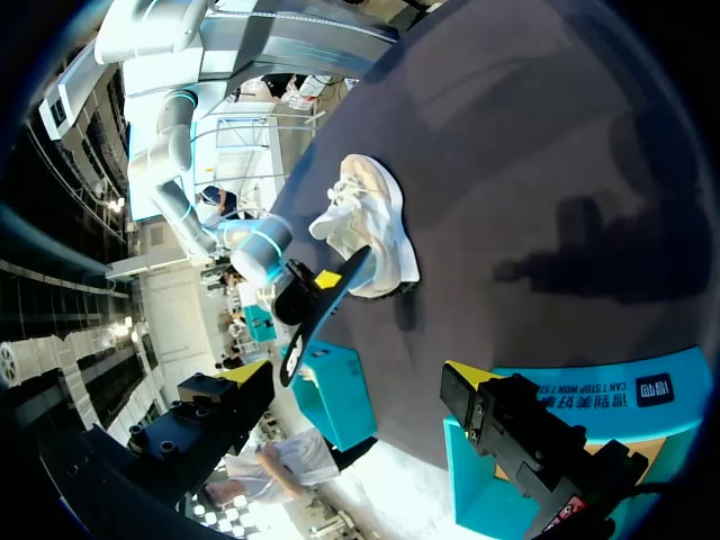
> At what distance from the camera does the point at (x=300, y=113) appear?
The camera is separated from the point at (x=300, y=113) by 227.0 cm.
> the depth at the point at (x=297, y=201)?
The point at (x=297, y=201) has a depth from the camera of 81.1 cm.
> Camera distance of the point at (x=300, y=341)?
The distance from the camera to the point at (x=300, y=341) comes out to 32.3 cm.
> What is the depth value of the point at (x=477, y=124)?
The point at (x=477, y=124) lies at roughly 26.0 cm from the camera.
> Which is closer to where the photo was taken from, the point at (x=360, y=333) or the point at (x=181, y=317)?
Of the point at (x=360, y=333) and the point at (x=181, y=317), the lower depth value goes to the point at (x=360, y=333).
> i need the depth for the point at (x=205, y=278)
The point at (x=205, y=278) appears at a camera distance of 505.7 cm.
